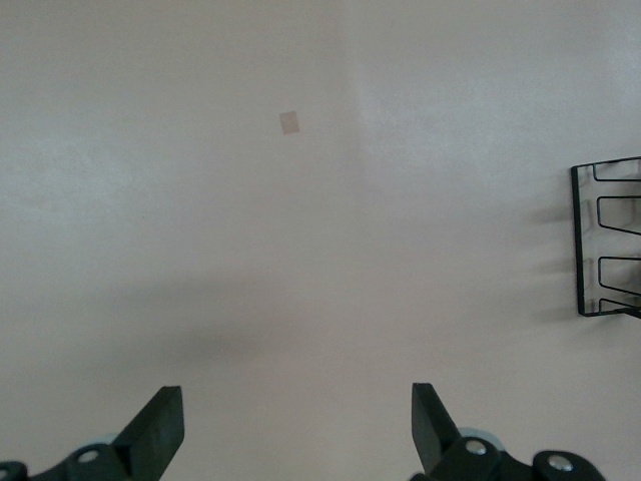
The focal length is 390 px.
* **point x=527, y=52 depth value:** 21.3 inches
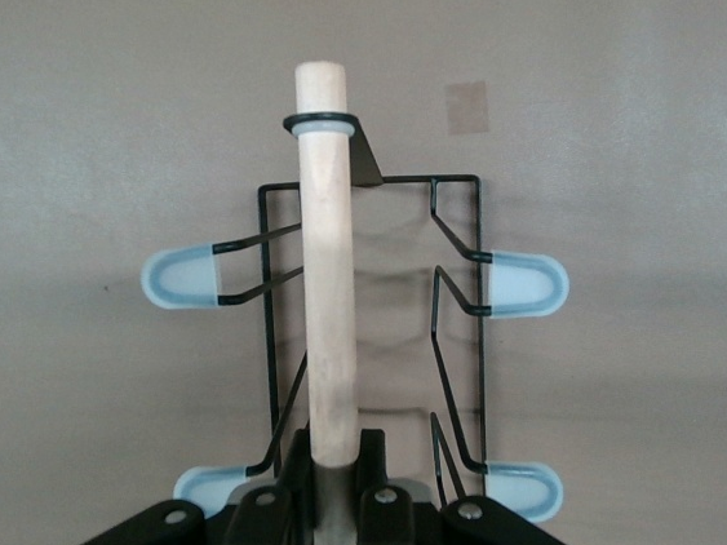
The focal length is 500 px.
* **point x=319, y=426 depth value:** 5.2 inches
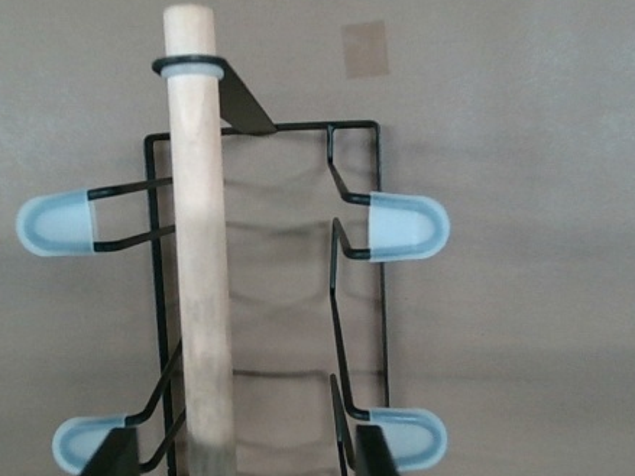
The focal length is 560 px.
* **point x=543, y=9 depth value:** 12.1 inches
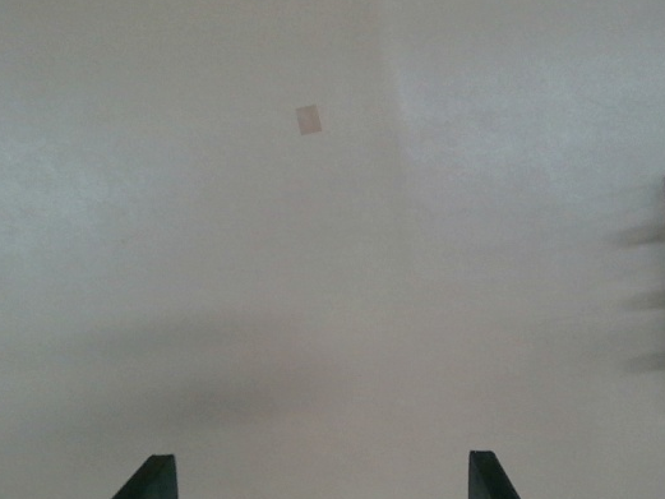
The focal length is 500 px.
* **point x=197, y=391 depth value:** 23.1 inches
